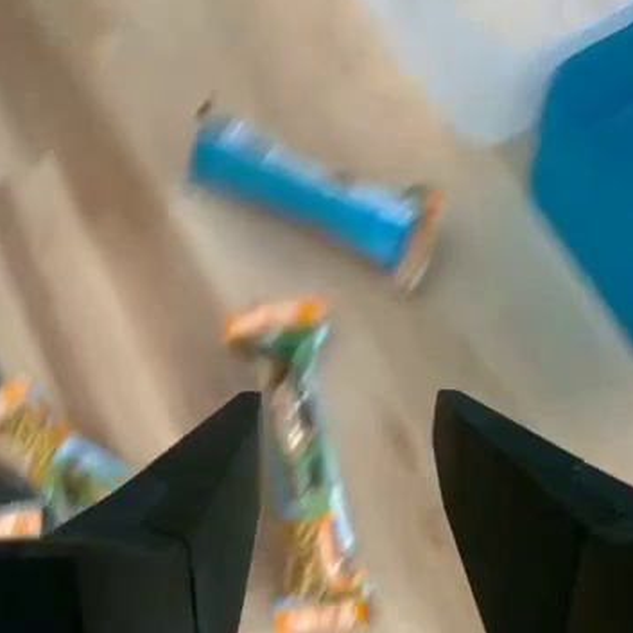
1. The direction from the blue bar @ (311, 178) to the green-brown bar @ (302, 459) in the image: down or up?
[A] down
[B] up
A
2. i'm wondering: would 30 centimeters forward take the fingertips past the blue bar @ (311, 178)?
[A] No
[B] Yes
B
